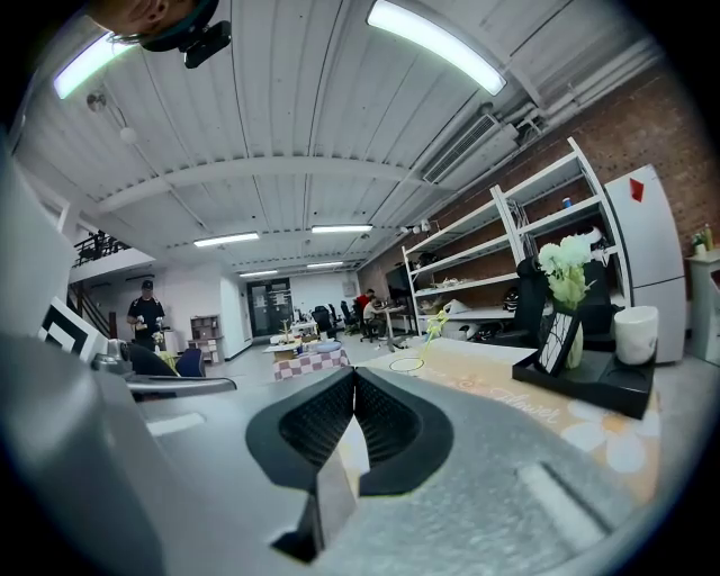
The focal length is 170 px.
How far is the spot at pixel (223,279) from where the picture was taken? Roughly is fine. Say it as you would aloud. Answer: Fourteen feet.
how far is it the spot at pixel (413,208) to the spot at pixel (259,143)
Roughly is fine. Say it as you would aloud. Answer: Ten feet.
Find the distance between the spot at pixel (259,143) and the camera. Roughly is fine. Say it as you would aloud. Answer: Five feet.
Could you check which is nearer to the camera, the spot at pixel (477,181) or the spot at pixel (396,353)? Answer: The spot at pixel (396,353).
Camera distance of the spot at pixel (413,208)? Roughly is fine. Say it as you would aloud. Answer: Eleven feet.
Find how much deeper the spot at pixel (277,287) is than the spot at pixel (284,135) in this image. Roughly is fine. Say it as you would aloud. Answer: Twelve feet.
